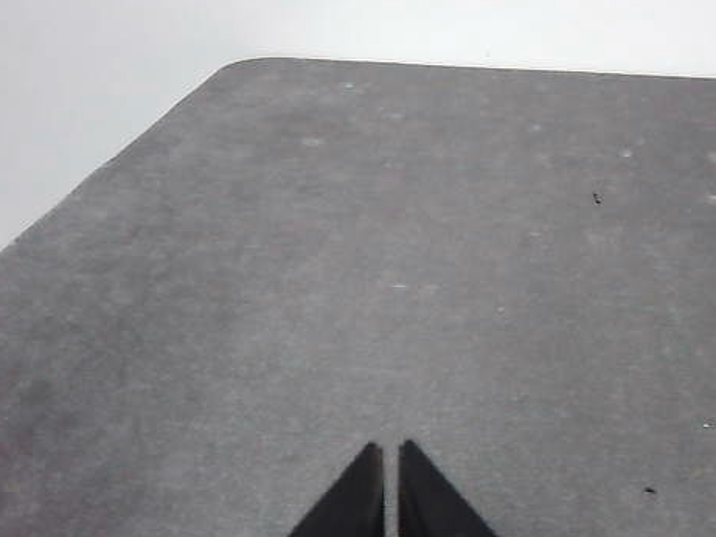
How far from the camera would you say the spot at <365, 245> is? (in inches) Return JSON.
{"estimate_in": 16.2}
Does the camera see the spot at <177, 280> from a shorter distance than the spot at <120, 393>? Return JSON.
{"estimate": false}
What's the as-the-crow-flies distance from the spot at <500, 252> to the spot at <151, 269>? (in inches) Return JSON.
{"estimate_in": 7.7}
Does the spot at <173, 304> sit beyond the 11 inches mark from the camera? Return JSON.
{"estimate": true}
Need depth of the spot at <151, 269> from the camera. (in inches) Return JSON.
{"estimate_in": 15.5}
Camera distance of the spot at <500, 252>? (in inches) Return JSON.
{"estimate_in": 15.9}
